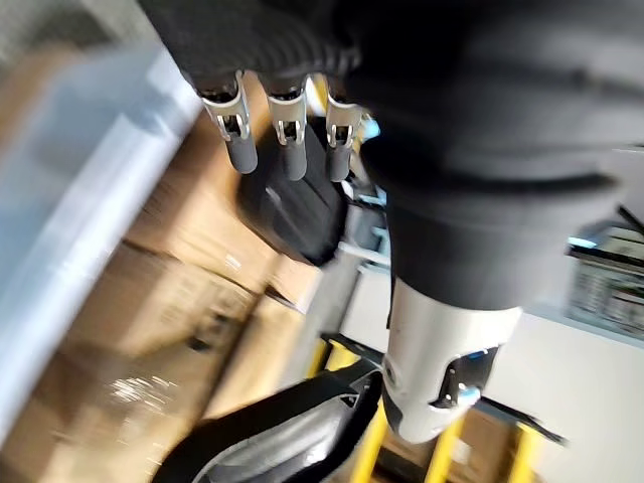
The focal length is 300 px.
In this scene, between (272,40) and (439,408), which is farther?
(439,408)

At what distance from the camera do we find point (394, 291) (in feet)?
0.279

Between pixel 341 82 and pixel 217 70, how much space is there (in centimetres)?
3.1

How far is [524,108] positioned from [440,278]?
0.037 meters

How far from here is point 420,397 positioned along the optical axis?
10.7 cm

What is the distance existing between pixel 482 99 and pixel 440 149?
11 millimetres

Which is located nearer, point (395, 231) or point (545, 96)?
point (545, 96)

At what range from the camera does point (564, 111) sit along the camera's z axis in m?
0.045

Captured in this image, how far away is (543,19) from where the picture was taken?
0.039m

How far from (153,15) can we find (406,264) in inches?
3.13

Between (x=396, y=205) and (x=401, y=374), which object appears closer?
(x=396, y=205)

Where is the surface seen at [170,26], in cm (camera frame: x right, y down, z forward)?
(-3.5, -4.8, 6.6)

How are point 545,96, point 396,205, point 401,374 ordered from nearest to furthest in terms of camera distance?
point 545,96 → point 396,205 → point 401,374

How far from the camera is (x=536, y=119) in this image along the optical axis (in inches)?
1.83

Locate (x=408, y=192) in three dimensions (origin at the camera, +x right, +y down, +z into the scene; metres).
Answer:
(0.016, -0.011, 0.061)

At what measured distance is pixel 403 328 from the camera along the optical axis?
0.089 m

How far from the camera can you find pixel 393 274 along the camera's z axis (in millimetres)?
81

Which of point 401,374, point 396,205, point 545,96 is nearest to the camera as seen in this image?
point 545,96

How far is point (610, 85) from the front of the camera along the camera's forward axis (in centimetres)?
4.3

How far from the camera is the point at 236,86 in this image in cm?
10.2

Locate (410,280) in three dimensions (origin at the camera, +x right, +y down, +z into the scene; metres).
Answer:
(0.020, 0.008, 0.077)

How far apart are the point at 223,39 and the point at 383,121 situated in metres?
0.037
